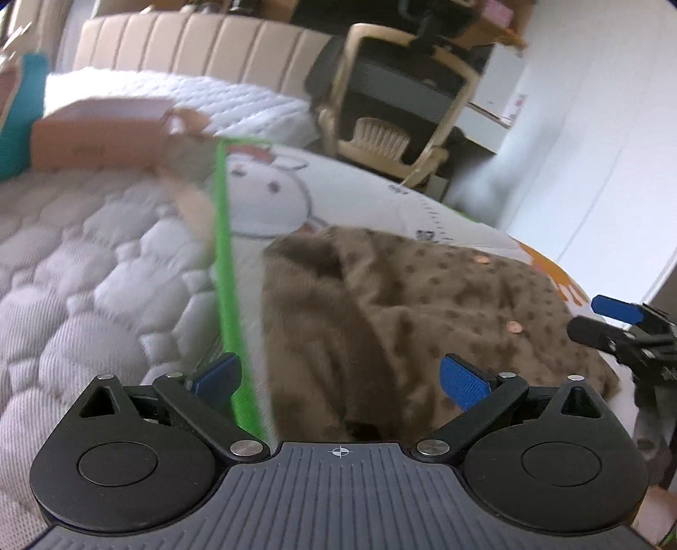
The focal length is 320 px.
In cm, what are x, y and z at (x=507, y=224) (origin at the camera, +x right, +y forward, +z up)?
(74.5, 126.9, 26.4)

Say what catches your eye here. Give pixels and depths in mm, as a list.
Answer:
- mat (360, 191): 413 mm

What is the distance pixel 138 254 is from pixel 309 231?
0.172 meters

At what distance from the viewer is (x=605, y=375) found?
22.9 centimetres

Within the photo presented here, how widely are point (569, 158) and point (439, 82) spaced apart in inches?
22.65

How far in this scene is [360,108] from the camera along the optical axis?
100.8 centimetres

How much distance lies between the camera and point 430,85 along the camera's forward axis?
0.901 metres

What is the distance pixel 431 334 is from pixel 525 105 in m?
1.628

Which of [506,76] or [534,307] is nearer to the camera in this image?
[534,307]

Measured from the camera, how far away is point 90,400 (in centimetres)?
6.6

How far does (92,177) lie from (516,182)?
150.2 centimetres

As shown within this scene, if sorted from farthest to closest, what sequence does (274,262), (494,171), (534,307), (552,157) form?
(494,171), (552,157), (534,307), (274,262)

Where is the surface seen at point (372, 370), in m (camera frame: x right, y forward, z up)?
(0.018, 0.176, -0.049)

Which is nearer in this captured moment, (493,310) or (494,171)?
(493,310)

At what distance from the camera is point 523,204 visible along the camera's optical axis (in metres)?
1.179

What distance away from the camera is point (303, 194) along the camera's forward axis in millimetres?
363

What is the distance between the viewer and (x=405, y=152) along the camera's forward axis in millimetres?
1078

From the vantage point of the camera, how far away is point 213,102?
74.9cm
